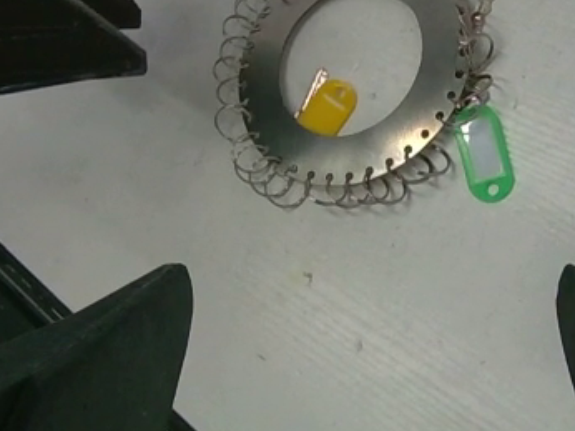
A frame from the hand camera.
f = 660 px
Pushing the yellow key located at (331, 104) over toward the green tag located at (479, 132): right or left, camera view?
right
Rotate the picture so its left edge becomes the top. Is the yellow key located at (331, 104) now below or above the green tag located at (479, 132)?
above
